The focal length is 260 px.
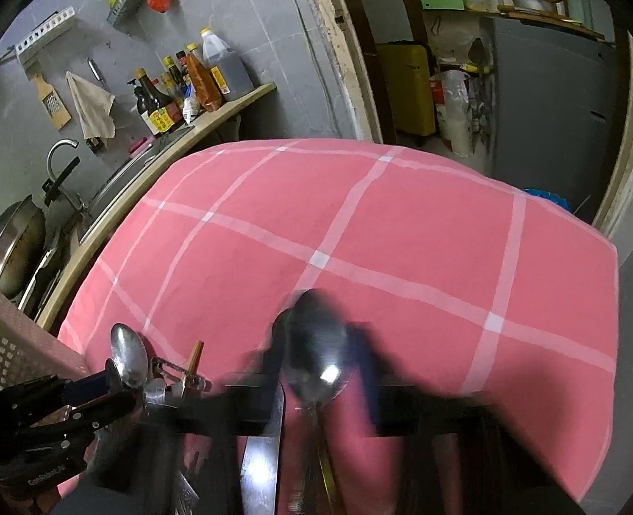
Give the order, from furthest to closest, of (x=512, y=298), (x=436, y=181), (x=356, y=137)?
1. (x=356, y=137)
2. (x=436, y=181)
3. (x=512, y=298)

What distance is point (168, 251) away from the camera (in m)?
0.20

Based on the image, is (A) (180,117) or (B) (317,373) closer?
(B) (317,373)

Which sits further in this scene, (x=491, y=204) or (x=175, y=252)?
(x=175, y=252)

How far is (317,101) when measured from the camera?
1.978ft

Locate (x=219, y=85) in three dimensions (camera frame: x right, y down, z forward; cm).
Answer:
(-27.2, -48.4, 57.5)

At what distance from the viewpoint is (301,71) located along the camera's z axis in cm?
54.4

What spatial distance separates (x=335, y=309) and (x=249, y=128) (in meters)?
0.87

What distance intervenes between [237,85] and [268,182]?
586mm

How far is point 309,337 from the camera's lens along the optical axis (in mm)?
112

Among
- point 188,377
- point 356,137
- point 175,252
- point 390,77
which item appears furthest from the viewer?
point 390,77

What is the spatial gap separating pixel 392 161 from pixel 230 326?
0.16 metres

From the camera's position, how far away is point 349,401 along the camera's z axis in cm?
10.1

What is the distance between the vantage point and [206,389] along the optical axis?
126mm

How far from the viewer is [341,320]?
0.400 ft

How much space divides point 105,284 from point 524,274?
37.9 cm

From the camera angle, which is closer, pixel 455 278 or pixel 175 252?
pixel 455 278

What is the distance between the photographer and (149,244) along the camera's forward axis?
22.2 centimetres

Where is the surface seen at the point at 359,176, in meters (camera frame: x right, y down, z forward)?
(0.030, -0.057, 0.175)

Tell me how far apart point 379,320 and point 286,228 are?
84 mm

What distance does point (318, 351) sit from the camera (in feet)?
0.36

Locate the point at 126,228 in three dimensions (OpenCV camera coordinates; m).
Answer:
(-0.248, -0.040, 0.272)

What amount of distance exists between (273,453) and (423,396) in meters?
0.08
